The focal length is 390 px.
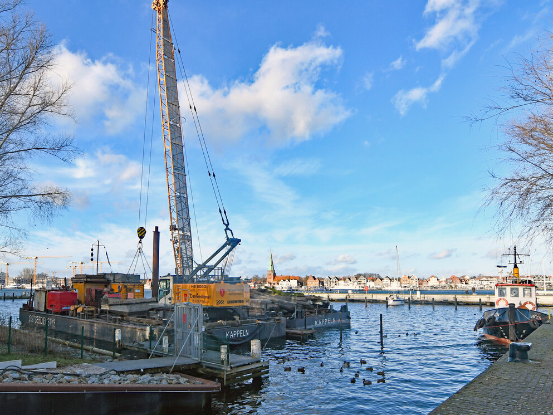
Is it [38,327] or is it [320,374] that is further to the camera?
[38,327]

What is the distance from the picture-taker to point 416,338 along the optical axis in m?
36.6

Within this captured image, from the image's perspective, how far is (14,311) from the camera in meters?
70.2

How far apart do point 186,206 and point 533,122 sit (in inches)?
1937

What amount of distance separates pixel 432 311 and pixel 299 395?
191ft

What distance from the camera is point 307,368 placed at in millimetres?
24283

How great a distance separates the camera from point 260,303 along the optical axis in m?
49.4

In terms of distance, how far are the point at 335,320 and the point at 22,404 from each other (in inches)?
1512

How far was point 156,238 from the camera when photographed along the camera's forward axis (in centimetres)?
4595

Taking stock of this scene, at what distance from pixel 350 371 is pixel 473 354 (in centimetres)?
1133

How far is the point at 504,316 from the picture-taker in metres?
31.5

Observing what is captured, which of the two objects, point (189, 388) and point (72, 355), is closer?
point (189, 388)

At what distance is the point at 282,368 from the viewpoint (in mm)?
24212

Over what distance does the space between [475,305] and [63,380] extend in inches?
3256

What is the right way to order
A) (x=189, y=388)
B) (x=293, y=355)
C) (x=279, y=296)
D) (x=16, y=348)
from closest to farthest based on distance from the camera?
(x=189, y=388) < (x=16, y=348) < (x=293, y=355) < (x=279, y=296)

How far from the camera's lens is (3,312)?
67.7m

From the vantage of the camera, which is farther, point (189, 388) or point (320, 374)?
point (320, 374)

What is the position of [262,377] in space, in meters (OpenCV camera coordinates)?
(-0.76, 9.09, 21.17)

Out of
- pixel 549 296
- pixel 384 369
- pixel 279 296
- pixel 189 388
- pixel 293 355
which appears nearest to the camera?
pixel 189 388

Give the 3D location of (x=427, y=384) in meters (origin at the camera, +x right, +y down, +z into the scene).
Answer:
(7.97, 9.28, 20.56)

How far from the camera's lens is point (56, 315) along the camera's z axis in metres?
39.3

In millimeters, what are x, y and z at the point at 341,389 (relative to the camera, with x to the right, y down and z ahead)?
(3248, 9019, 19549)

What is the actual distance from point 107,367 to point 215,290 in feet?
56.1
